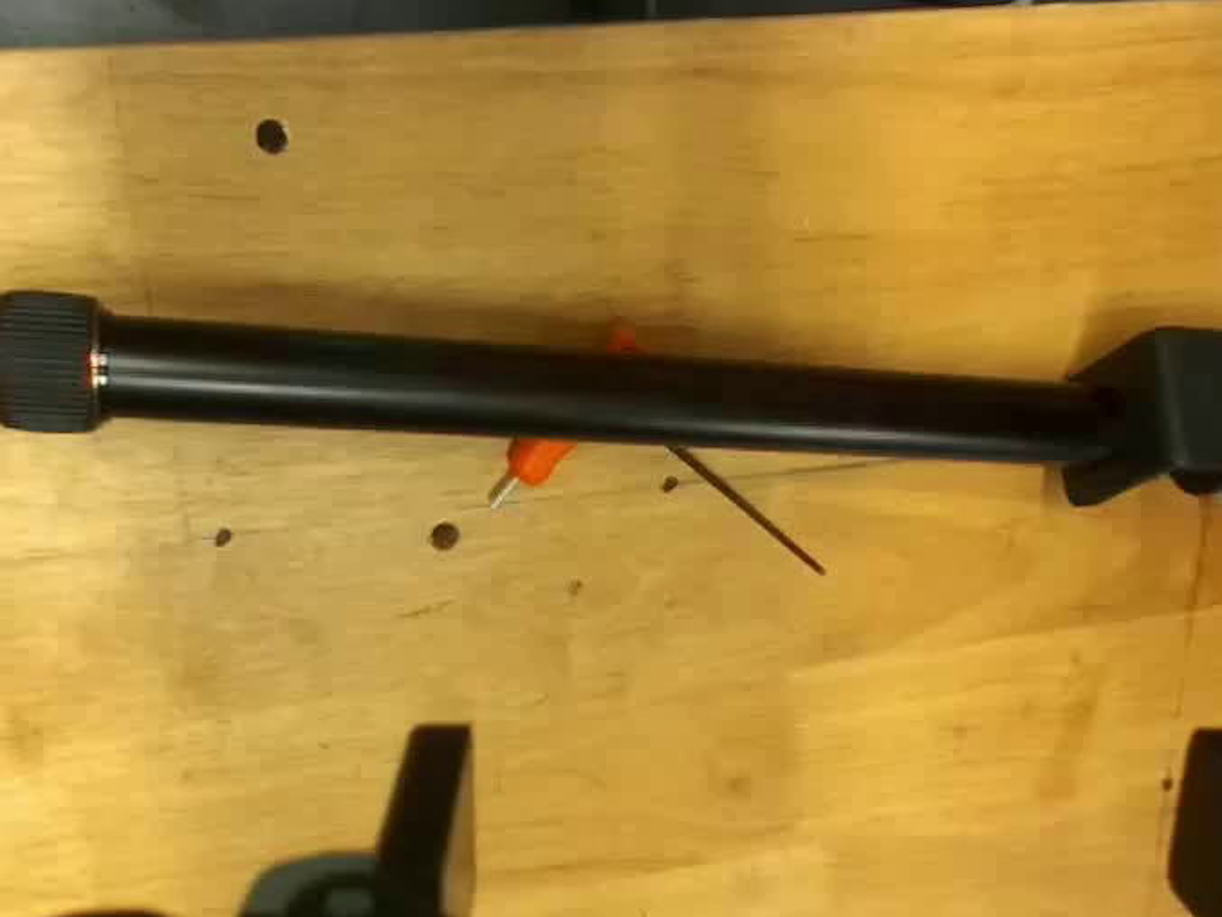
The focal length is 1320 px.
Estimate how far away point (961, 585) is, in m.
0.489
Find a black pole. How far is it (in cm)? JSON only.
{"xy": [181, 370], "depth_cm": 35.3}
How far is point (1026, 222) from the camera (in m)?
0.444
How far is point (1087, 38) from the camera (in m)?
0.427
